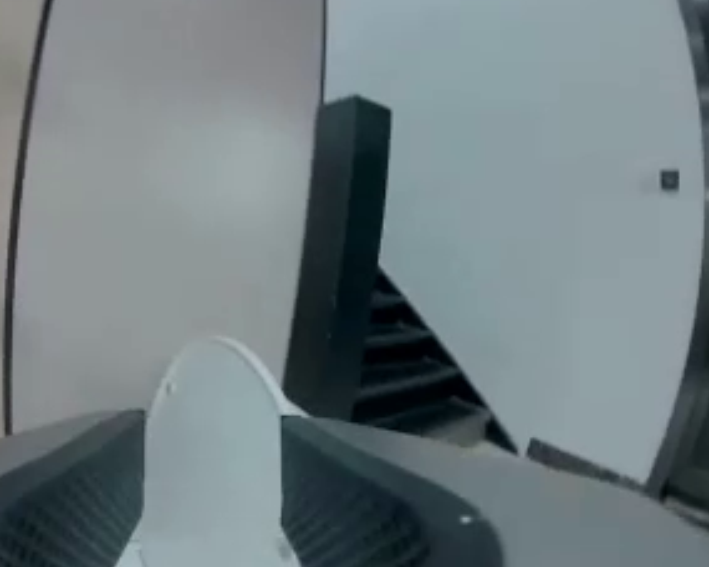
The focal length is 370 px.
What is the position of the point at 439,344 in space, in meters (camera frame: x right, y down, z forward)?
(0.502, 0.356, 2.336)

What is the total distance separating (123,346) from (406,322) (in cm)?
179.9

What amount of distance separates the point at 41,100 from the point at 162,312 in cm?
74.9

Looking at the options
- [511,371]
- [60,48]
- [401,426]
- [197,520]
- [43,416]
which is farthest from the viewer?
[511,371]

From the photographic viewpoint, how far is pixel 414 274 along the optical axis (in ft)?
8.123

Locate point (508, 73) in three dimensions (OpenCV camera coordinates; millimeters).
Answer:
(928, -1110, 1987)

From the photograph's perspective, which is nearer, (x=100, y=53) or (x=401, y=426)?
(x=100, y=53)

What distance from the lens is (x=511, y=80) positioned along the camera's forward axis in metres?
1.987

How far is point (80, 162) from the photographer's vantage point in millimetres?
822

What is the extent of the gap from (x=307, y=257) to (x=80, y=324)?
0.700 meters

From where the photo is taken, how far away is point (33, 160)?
0.766 meters

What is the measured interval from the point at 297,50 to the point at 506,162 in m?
1.446

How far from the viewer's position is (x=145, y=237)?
3.036 ft

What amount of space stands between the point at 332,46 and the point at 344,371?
287.5 cm

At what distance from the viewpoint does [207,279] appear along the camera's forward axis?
1.006m

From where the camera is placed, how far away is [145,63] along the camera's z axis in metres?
0.840

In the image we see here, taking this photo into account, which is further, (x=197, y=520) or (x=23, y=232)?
(x=23, y=232)

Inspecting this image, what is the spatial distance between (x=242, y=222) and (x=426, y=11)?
2237mm

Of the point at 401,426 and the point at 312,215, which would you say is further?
the point at 401,426

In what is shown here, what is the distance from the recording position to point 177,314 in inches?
39.08

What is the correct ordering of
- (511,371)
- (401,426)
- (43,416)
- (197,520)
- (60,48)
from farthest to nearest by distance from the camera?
(511,371)
(401,426)
(43,416)
(60,48)
(197,520)

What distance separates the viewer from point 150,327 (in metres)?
0.971

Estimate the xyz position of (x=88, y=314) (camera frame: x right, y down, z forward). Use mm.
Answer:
(-748, 112, 900)
